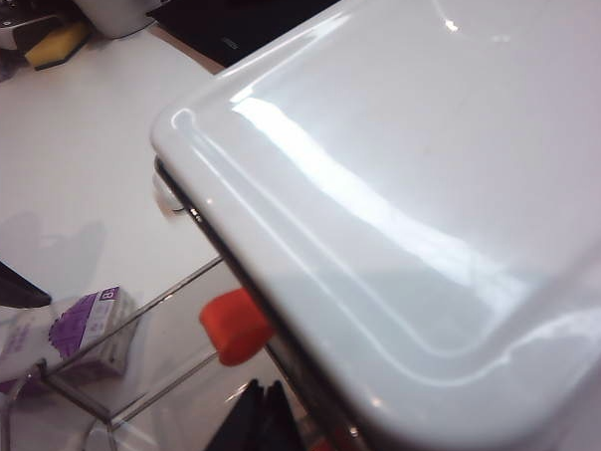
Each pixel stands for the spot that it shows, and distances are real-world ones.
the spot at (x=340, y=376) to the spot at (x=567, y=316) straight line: 33 millimetres
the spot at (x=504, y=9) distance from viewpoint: 129 millimetres
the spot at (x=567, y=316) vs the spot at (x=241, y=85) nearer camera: The spot at (x=567, y=316)
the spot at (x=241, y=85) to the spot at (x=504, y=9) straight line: 80 millimetres
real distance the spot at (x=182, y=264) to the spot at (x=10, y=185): 307 millimetres
